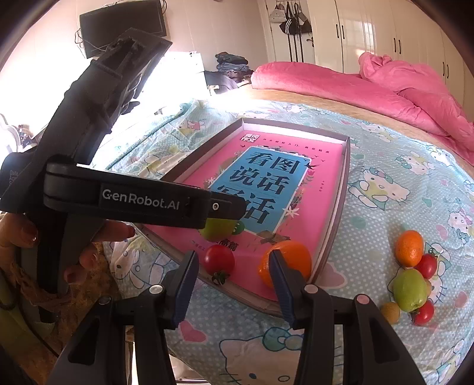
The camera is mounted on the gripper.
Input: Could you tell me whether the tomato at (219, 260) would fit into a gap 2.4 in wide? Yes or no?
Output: Yes
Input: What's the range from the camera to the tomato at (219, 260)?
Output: Roughly 14.7 cm
